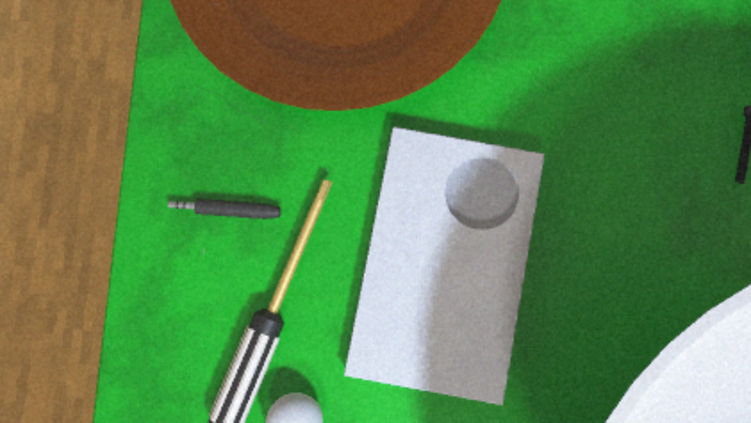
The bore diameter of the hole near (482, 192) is 4 cm.
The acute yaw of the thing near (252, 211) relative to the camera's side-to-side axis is 5°.
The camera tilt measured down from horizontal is 81°.
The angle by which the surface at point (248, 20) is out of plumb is 65°.
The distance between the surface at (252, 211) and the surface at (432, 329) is 10 cm.
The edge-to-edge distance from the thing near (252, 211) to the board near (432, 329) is 5 cm.
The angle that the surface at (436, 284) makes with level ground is 0°.
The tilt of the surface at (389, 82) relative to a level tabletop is 24°.
